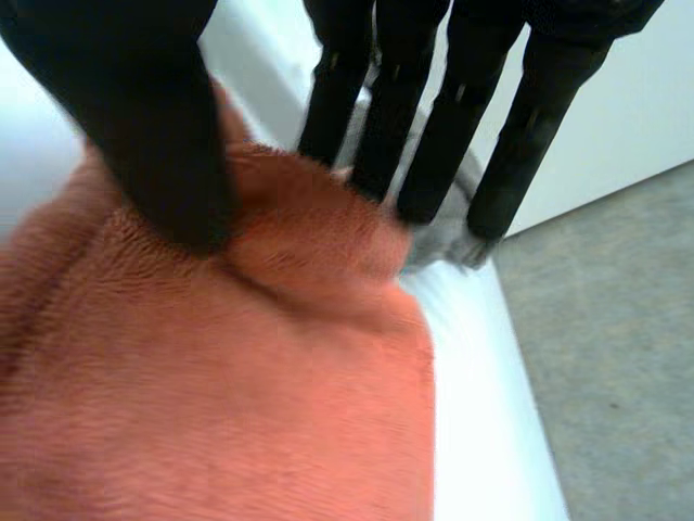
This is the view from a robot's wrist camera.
> What's the depth of pixel (637, 221) in this frame? Reply in plain English.
Around 71.6 centimeters.
> How far would I have to move to get from pixel (651, 413) to pixel (312, 53) in a straight line? Reply in plain English.
60.5 centimeters or so.
> Farther one, pixel (651, 413) or pixel (539, 370)? Reply in plain English.
Pixel (539, 370) lies farther out.
